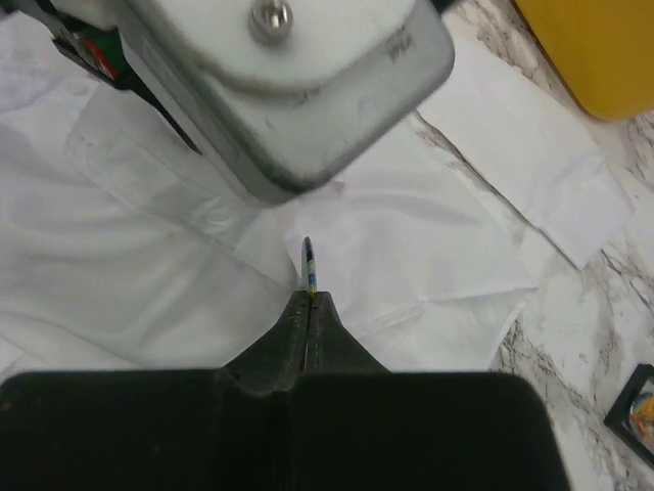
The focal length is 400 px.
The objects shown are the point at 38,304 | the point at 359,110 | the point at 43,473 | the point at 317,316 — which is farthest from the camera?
the point at 38,304

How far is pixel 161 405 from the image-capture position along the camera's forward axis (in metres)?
0.032

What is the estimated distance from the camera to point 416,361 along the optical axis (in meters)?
0.331

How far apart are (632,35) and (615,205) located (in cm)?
14.8

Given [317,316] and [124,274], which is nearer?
[317,316]

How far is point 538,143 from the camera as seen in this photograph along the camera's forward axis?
1.209 ft

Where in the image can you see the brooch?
(307,261)

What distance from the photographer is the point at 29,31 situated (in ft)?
1.034

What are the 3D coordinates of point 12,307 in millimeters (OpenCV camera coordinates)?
(-216, 41, 270)

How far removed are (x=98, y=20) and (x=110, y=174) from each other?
23.1 centimetres

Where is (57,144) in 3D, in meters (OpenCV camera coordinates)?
(-0.199, -0.075, 0.290)

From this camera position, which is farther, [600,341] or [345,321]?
[600,341]

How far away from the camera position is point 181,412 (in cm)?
3.2

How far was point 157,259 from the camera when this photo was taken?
0.288 m

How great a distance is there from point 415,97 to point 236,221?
24.4 cm

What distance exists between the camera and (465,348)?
34.1 cm

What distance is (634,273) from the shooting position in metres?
0.384

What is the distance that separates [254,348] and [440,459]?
0.068 m
